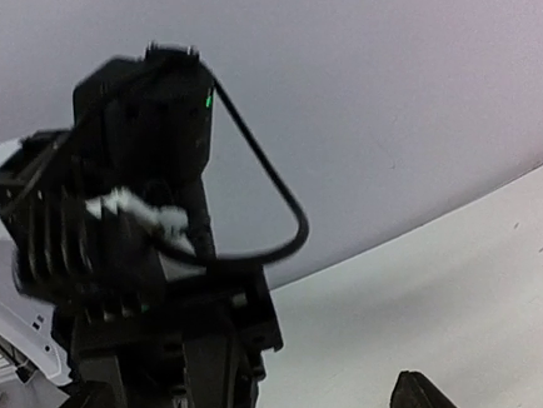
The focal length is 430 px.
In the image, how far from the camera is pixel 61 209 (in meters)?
0.11

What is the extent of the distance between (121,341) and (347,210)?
497 millimetres

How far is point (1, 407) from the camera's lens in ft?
1.98

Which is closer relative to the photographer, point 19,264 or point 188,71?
point 19,264

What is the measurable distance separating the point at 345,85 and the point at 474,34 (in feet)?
0.69

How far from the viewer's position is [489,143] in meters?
0.62

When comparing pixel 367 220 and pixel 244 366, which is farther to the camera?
pixel 367 220

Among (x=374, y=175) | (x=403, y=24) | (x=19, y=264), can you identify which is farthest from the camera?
(x=374, y=175)

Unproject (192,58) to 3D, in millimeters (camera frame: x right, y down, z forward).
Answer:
(-42, -77, 217)

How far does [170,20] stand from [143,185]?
32.3 cm

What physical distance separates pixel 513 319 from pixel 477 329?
48mm

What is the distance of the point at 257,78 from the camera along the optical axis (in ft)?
1.68

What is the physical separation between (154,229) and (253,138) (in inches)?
16.37

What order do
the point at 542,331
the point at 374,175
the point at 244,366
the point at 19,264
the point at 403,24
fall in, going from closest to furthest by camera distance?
1. the point at 19,264
2. the point at 244,366
3. the point at 542,331
4. the point at 403,24
5. the point at 374,175

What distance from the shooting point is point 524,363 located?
0.41 m

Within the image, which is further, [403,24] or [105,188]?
[403,24]

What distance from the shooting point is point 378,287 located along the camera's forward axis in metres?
0.59

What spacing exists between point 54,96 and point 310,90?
324 millimetres

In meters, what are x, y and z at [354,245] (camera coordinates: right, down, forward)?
(0.130, 0.066, 0.663)

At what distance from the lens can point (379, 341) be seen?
0.51m

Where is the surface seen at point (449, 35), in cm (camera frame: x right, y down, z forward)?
(24.7, -22.8, 52.6)

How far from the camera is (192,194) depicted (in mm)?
228

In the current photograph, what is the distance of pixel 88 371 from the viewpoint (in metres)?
0.16
